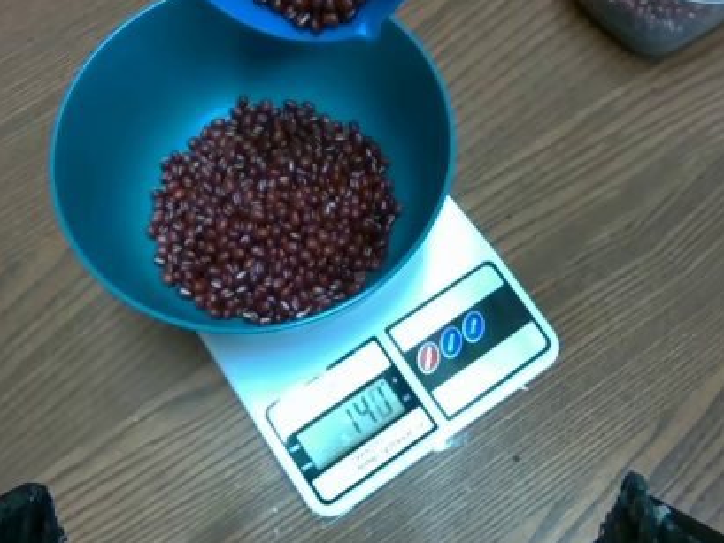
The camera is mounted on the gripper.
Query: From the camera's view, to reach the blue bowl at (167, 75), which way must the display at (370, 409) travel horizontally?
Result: Left.
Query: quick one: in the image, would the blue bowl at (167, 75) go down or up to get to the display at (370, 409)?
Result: Down.
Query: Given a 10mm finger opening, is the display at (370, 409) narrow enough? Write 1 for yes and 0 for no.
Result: 0
